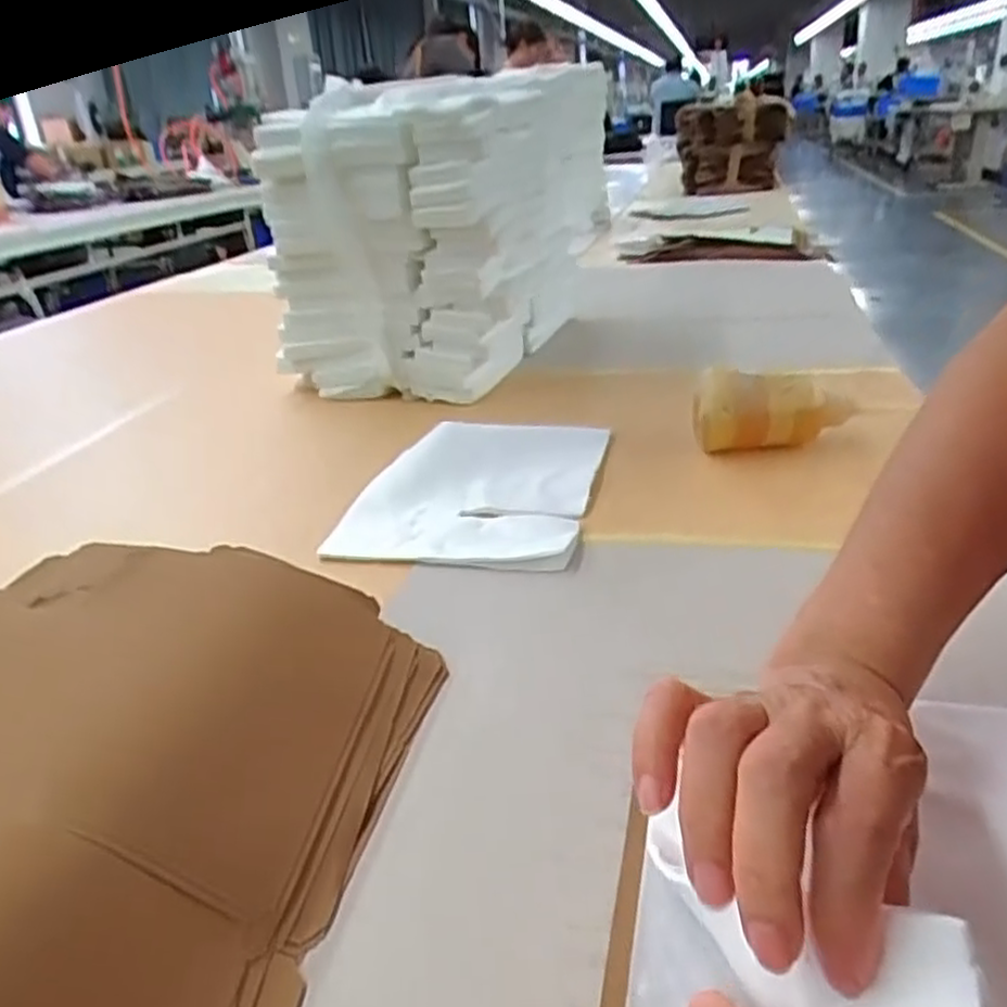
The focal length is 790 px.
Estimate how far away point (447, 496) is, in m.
0.608
